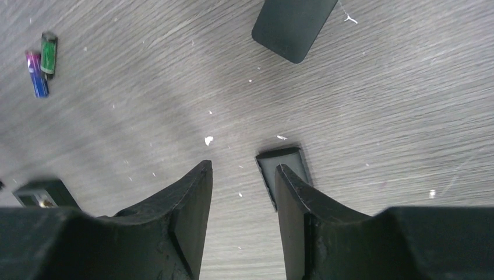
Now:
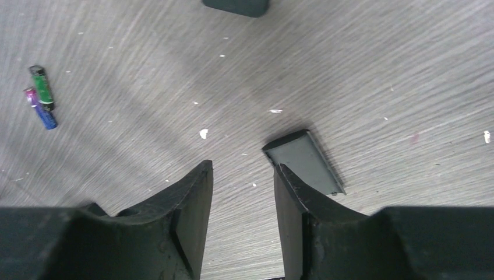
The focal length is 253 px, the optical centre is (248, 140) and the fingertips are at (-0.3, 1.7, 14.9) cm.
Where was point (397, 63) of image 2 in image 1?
[386, 126]
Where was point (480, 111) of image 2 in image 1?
[433, 175]
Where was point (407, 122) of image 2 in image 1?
[381, 171]
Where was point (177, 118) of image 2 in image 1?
[187, 120]
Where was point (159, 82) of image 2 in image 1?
[181, 85]
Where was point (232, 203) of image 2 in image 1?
[214, 207]
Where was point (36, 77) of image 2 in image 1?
[47, 44]
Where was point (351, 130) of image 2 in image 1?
[338, 167]
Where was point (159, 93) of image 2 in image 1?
[177, 95]
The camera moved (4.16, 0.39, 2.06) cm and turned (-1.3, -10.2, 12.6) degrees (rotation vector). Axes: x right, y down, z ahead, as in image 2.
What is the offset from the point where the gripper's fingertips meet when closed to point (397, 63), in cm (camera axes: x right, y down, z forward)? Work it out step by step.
In image 1: (386, 126)
Lens distortion: small
Corrected for the turn = (386, 126) rotated by (1.3, 10.2, -12.6) degrees = (443, 79)
Parallax in x = 443 − 397 = 46 px
Pixels from centre = 443 − 248 = 195 px
Depth = (focal length × move right − pixels from centre × move ahead) / parallax = (253 × 4.16 − 195 × 2.06) / 46 = (1052.48 − 401.7) / 46 = 650.78 / 46 = 14.1 cm
Right of the camera = (x − centre x) × depth / focal length = (397 − 248) × 14.1 / 253 = 8.3 cm
Down from the camera = (y − centre y) × depth / focal length = (63 − 140) × 14.1 / 253 = -4.3 cm
Offset = (right, down, depth) − fingertips = (8.3, -4.3, 14.1) − (-0.3, 1.7, 14.9) = (8.6, -6.0, -0.8) cm
Between the fingers? no
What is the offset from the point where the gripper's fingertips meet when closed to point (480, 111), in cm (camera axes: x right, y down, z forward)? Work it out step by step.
In image 1: (433, 175)
Lens distortion: small
Corrected for the turn = (433, 175) rotated by (1.3, 10.2, -12.6) degrees = (516, 121)
Parallax in x = 516 − 480 = 36 px
Pixels from centre = 516 − 248 = 268 px
Depth = (focal length × move right − pixels from centre × move ahead) / parallax = (253 × 4.16 − 268 × 2.06) / 36 = (1052.48 − 552.08) / 36 = 500.4 / 36 = 13.9 cm
Right of the camera = (x − centre x) × depth / focal length = (480 − 248) × 13.9 / 253 = 12.7 cm
Down from the camera = (y − centre y) × depth / focal length = (111 − 140) × 13.9 / 253 = -1.6 cm
Offset = (right, down, depth) − fingertips = (12.7, -1.6, 13.9) − (-0.3, 1.7, 14.9) = (13.0, -3.3, -1.0) cm
Between the fingers? no
